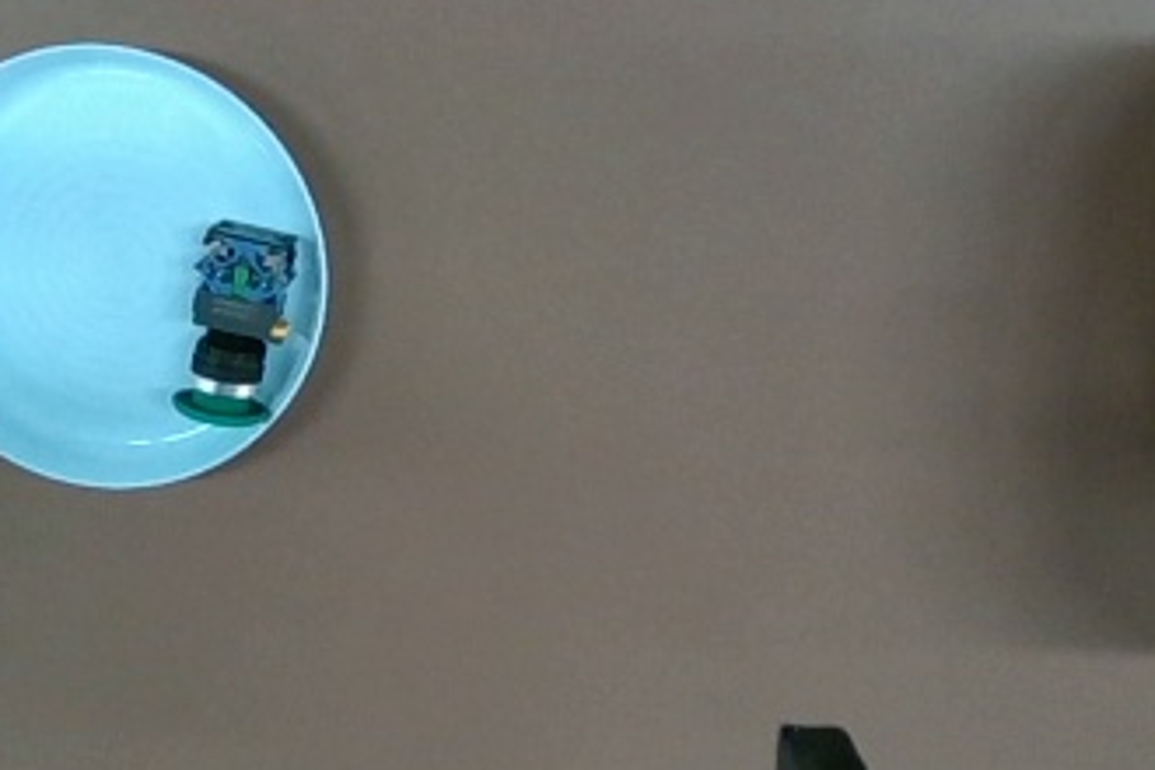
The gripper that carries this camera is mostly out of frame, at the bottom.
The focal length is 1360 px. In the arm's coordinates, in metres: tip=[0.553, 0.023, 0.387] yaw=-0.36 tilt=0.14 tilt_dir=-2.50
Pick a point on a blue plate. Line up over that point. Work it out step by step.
Blue plate: at (57, 194)
Where the gripper would land: (518, 194)
Gap right in the image ≈ -0.190 m
Gap up in the image ≈ 0.003 m
Image right, in the arm's axes = (cos(yaw), sin(yaw)) = (cos(-0.36), sin(-0.36)) = (0.936, -0.352)
Image up, in the arm's axes = (-sin(yaw), cos(yaw)) = (0.352, 0.936)
Move = gap right * image right + gap up * image up = -0.190 * (0.936, -0.352) + 0.003 * (0.352, 0.936) = (-0.177, 0.070) m
Goal = tip + move = (0.553, 0.023) + (-0.177, 0.070) = (0.376, 0.093) m
Length of the move = sqrt((-0.177)^2 + 0.070^2) = 0.190 m
Lined up already (within 0.02 m)? 0.190 >= 0.02, so no
